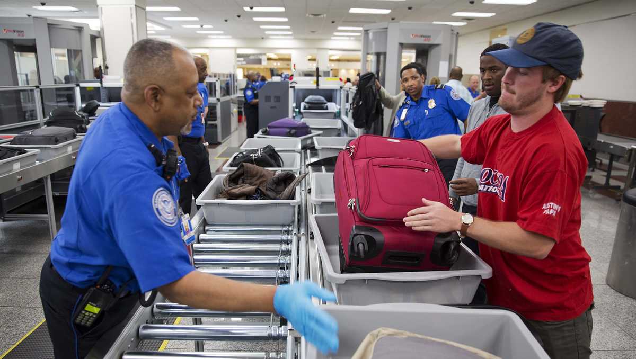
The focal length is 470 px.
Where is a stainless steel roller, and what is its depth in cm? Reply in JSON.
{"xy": [212, 331], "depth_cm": 141.7}
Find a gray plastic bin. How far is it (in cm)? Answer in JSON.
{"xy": [395, 281], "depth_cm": 137.3}
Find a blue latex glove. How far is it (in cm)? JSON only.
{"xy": [308, 314], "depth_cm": 108.4}
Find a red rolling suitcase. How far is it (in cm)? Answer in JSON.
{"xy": [386, 206], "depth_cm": 142.0}
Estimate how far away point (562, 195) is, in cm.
131.9
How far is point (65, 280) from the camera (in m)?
1.403
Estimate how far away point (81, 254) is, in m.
1.326
